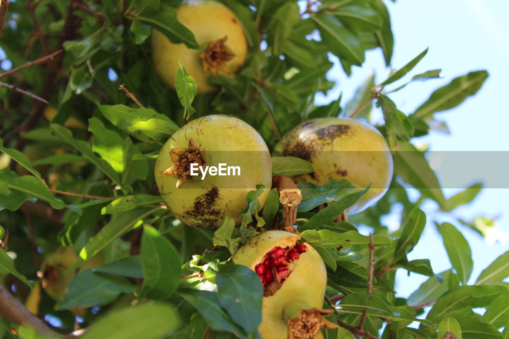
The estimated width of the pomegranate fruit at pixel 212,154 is 73 millimeters.
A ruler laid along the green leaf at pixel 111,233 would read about 78 millimeters.
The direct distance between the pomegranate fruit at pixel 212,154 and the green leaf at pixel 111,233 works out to 114 millimeters.
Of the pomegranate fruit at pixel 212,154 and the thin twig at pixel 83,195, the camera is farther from the thin twig.
